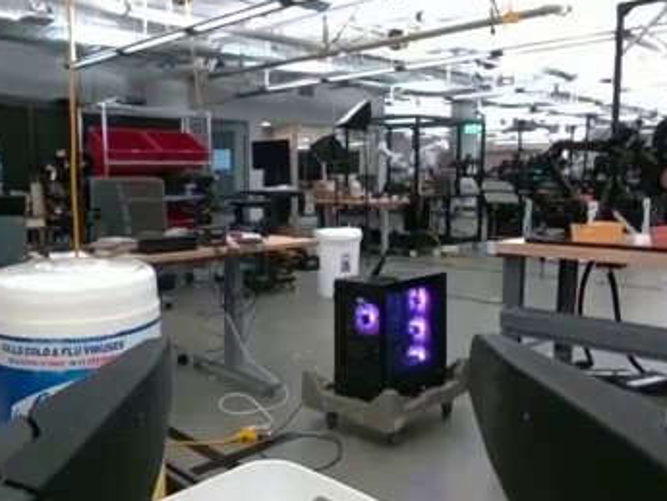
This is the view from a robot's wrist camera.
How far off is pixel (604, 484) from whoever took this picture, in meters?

0.07 m

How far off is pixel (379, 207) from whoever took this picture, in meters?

4.93 m

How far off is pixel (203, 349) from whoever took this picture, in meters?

3.40 m

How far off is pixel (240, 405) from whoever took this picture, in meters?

2.66 m

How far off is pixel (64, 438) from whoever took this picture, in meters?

0.06 m

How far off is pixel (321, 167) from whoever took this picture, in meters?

5.01 m

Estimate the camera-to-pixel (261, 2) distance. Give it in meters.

5.00 m

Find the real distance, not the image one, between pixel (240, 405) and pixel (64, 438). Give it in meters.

2.70 m

